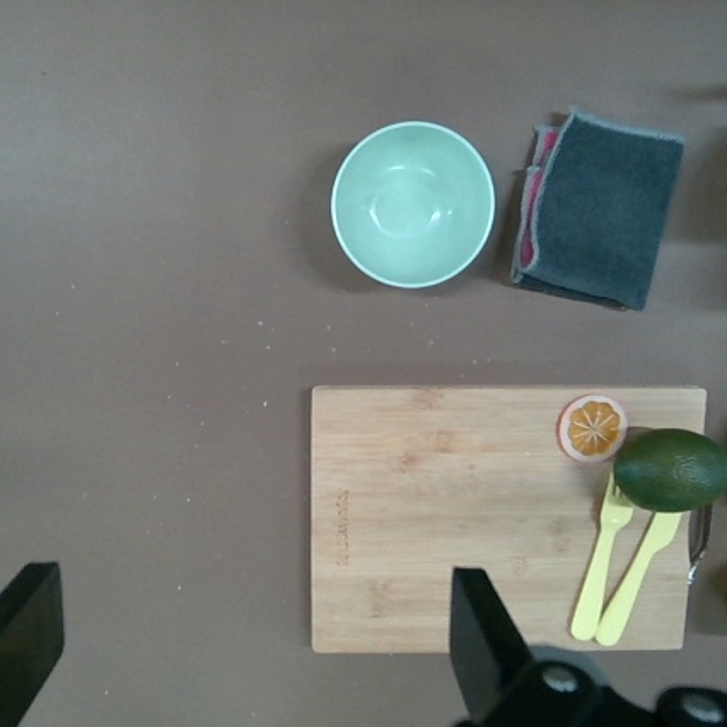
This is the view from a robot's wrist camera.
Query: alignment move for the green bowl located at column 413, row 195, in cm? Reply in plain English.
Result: 9.9 cm to the right and 13.3 cm up should do it.
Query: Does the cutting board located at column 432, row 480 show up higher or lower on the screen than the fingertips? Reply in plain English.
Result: The cutting board located at column 432, row 480 is higher in the photo.
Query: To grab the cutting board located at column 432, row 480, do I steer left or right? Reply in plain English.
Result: Easy: right.
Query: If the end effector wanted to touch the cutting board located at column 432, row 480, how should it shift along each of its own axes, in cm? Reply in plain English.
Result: Using the gripper's own axes, the move from the fingertips to the cutting board located at column 432, row 480 is 12.1 cm to the right, 10.2 cm down and 38.4 cm forward.
